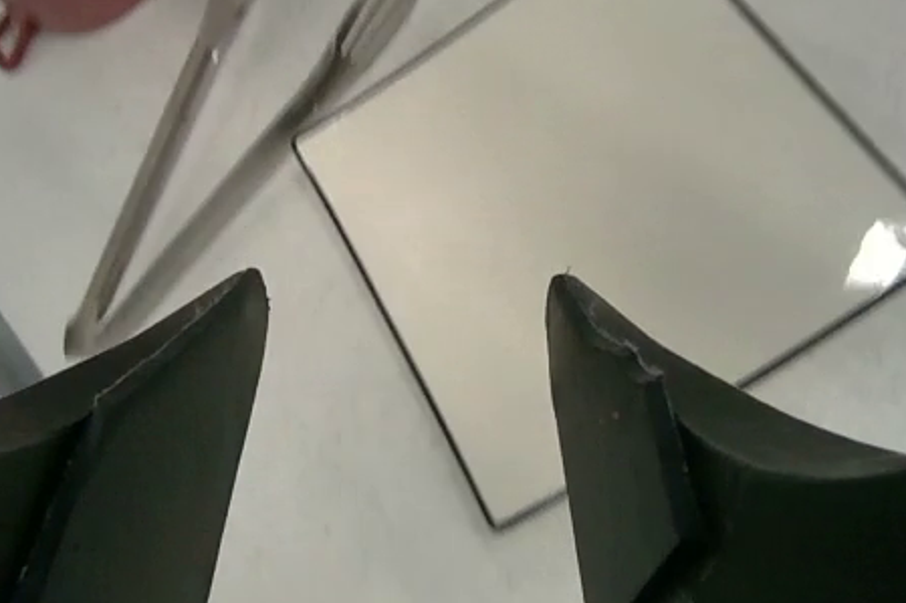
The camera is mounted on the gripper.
Operator: Q: how far are the fingertips from the bare plate at <610, 132> (m)?
Robot: About 0.234 m straight-line.
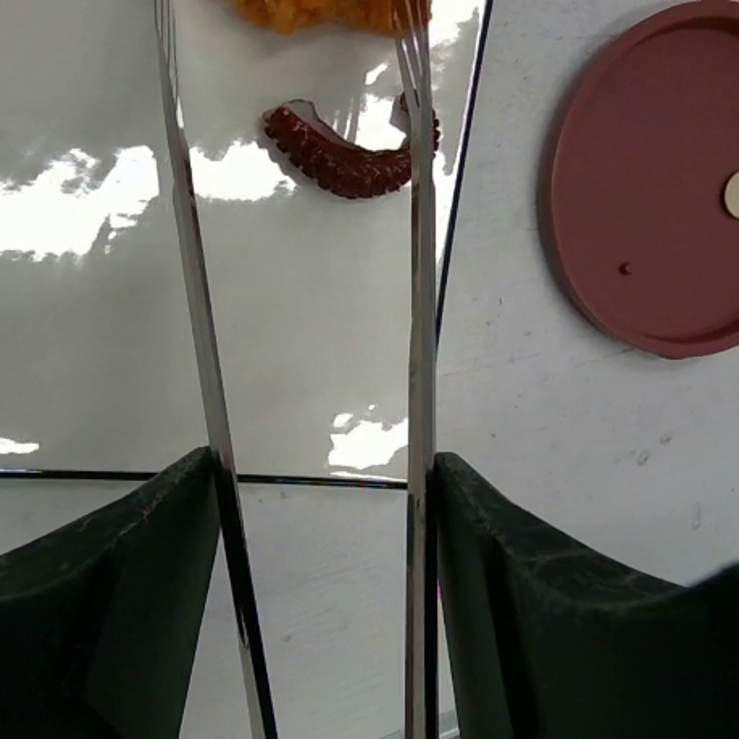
Operator: Q: how far are the fingertips from the red disc lid at <694, 181> (m)?
Robot: About 0.230 m straight-line.
